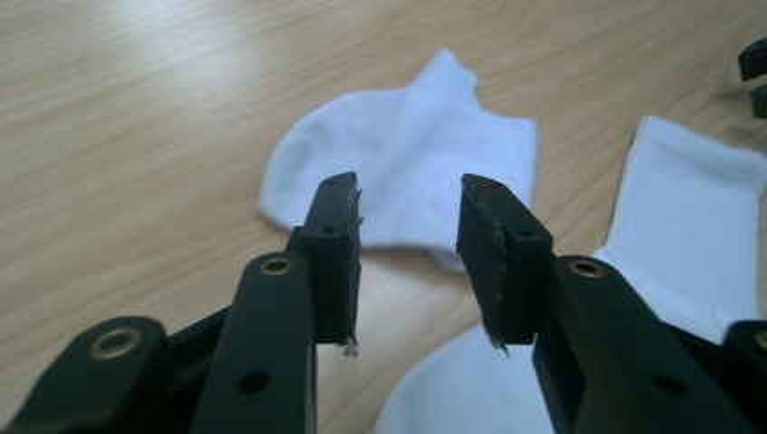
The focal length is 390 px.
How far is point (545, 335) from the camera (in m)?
0.080
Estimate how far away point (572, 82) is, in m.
0.252
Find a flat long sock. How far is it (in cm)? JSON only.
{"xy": [697, 237], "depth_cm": 19.0}
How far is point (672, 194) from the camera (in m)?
0.202
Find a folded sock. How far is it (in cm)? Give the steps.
Position in the image: (407, 163)
Edge pixels: (298, 122), (531, 180)
Size in pixels = √((531 - 298)² + (180 - 122)²) = 240 px
Actual size ≈ 11.7 cm
Depth = focal length × actual size / size in pixels = 390 × 11.7 / 240 = 19.0 cm
